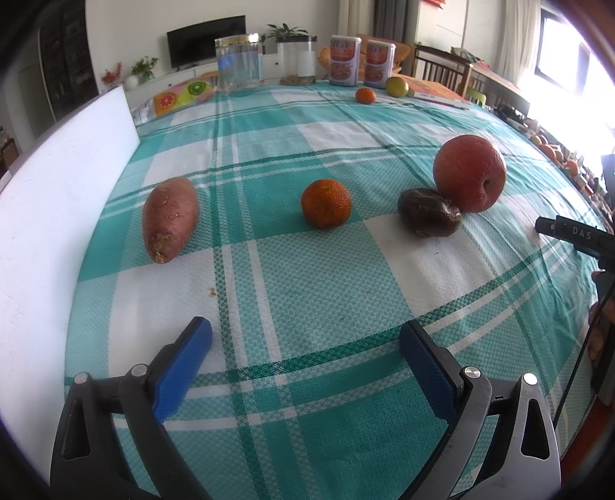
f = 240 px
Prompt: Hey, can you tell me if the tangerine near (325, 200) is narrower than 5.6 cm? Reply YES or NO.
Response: YES

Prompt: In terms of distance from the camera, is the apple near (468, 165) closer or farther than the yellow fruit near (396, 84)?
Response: closer

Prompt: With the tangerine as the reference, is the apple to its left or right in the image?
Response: right

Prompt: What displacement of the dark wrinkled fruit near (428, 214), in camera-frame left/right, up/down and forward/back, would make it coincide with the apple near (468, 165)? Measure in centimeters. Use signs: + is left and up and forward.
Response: -4.4, 4.0, 0.3

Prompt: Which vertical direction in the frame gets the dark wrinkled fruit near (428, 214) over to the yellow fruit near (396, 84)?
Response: up

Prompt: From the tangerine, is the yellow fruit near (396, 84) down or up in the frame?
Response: up

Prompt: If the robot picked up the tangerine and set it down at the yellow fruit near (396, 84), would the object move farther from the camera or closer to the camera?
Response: farther

